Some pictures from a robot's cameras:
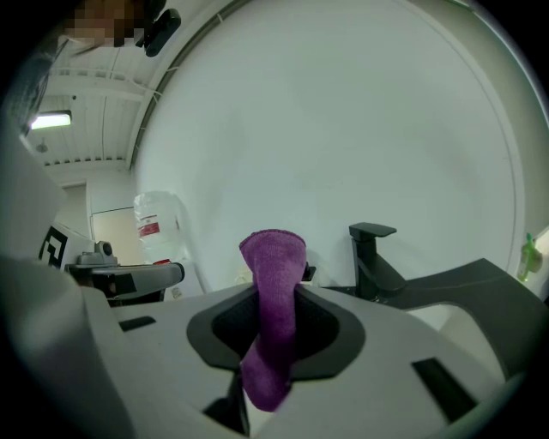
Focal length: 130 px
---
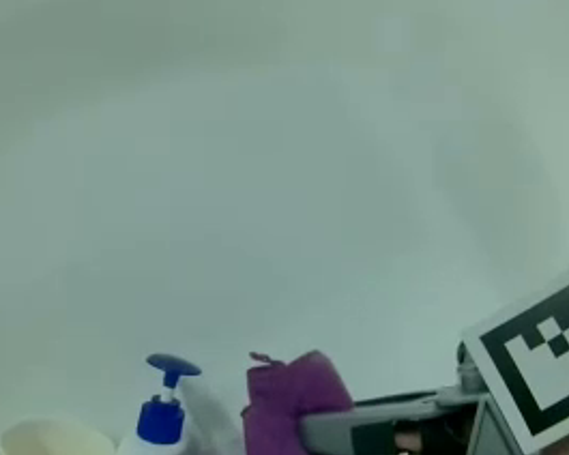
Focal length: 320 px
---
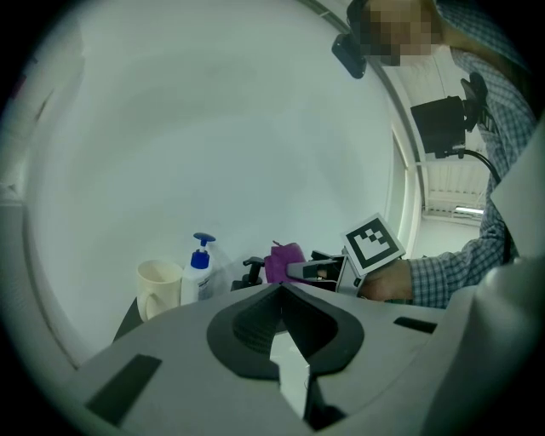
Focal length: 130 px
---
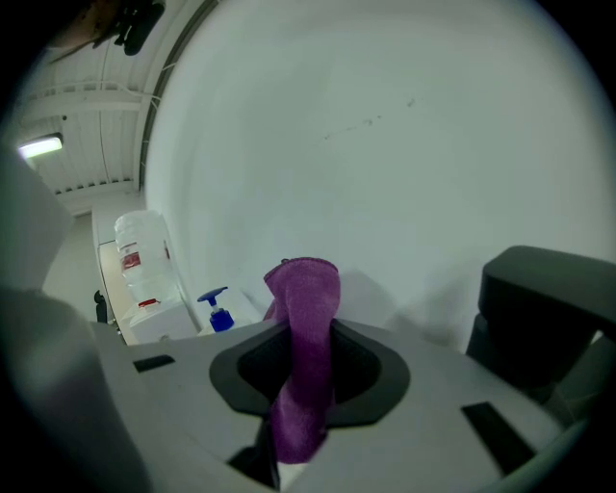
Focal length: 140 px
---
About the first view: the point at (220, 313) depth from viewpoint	5.3 centimeters
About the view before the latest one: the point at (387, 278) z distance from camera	13.2 centimeters
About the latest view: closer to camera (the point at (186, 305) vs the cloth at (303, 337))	the cloth at (303, 337)
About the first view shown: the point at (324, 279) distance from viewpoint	35.8 centimeters
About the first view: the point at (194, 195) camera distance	61.1 centimeters
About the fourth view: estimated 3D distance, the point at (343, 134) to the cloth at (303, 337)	13.8 centimeters
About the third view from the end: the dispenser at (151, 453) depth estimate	16.4 centimeters
